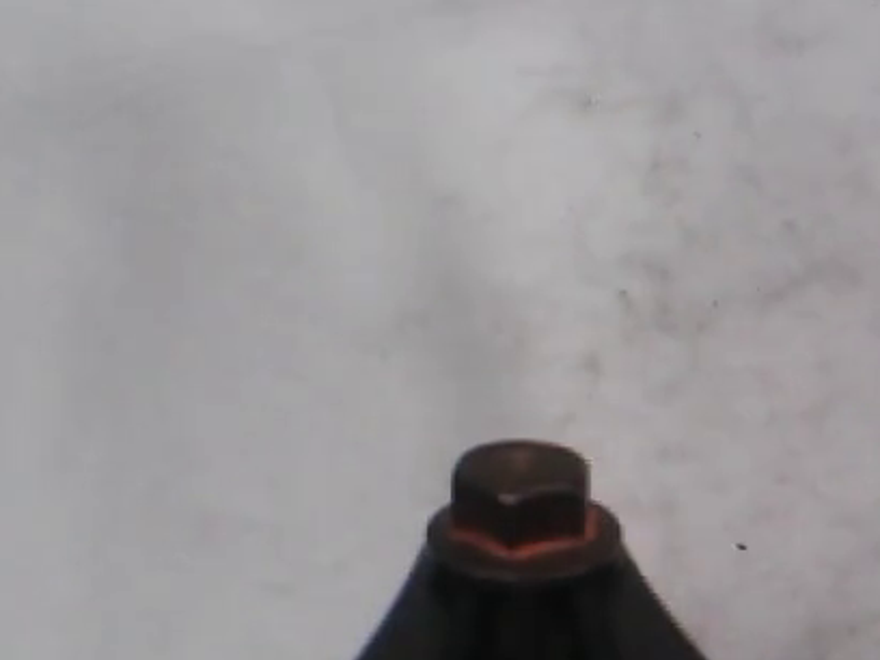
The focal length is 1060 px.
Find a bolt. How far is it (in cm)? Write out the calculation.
Location: (518, 488)
Endpoints: (451, 495), (587, 495)
Size in pixels = 587 − 451 = 136 px
True size ≈ 1.4 cm
Distance from the camera = focal length × true size / size in pixels = 1060 × 1.4 / 136 = 10.9 cm
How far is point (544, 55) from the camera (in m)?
0.308
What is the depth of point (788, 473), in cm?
28.1
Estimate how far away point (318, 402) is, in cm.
29.9
